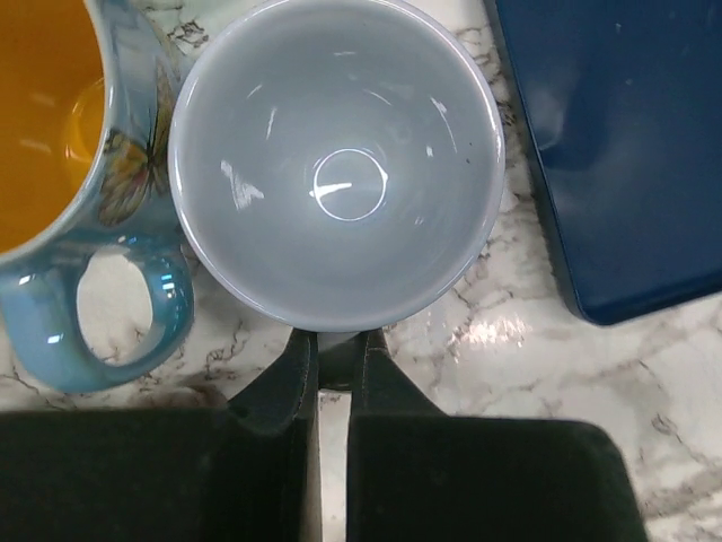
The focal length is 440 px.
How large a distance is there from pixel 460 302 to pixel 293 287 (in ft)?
0.38

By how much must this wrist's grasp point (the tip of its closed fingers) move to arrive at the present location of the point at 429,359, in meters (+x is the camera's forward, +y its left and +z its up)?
(0.073, -0.039, -0.023)

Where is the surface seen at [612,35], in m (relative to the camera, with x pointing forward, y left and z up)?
(0.200, -0.113, 0.110)

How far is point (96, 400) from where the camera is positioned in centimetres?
22.2

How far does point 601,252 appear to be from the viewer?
0.694 ft

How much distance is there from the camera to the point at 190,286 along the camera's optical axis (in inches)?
7.32

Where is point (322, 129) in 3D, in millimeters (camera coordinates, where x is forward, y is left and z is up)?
(139, 13, 46)

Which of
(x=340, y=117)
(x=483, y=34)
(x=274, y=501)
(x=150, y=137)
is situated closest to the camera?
(x=274, y=501)

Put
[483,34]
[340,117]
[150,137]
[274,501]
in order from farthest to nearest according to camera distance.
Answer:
[483,34], [340,117], [150,137], [274,501]

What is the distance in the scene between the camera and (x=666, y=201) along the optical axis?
0.21m

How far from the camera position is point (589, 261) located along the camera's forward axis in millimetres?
212

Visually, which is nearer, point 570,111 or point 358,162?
point 358,162

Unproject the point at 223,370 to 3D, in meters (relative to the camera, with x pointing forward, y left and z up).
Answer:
(0.221, 0.070, -0.047)

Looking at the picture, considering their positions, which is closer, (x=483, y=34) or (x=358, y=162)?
(x=358, y=162)

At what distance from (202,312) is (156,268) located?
42 millimetres

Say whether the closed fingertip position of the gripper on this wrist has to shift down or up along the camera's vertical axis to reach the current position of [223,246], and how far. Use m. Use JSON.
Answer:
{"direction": "up", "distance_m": 0.027}

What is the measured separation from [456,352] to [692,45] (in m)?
0.18

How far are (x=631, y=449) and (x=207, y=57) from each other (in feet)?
0.86

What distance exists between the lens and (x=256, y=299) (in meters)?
0.12

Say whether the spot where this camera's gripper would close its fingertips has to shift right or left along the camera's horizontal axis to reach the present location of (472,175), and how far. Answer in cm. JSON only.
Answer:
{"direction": "right", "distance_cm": 3.5}

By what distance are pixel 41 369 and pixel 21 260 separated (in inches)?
1.30

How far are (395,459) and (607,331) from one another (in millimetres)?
226

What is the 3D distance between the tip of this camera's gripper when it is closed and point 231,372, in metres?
0.10

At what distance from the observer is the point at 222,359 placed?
0.22 metres

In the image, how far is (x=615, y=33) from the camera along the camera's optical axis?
20.0 cm

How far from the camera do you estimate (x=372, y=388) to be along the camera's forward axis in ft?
0.29
